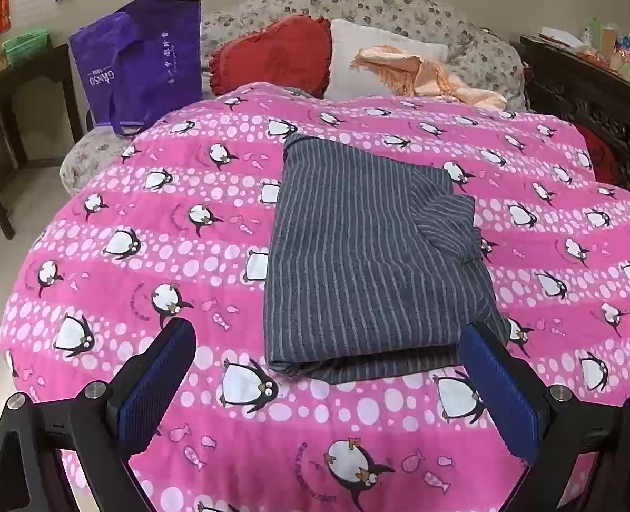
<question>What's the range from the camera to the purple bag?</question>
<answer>0.581 m.</answer>
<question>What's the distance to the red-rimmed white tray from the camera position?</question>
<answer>Red-rimmed white tray not visible.</answer>
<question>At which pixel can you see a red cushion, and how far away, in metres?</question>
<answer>(273, 55), 0.880 m</answer>
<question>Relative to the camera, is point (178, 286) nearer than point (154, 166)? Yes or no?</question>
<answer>Yes.</answer>
